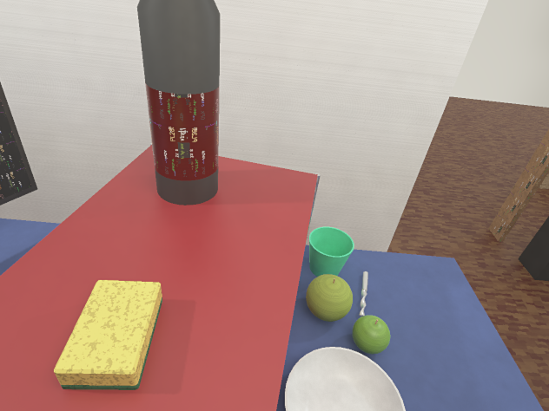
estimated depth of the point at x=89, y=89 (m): 0.915
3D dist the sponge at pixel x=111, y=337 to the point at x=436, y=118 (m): 0.952
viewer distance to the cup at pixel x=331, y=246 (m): 0.741
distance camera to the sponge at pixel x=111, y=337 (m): 0.278
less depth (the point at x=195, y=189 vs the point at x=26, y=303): point at x=26, y=303
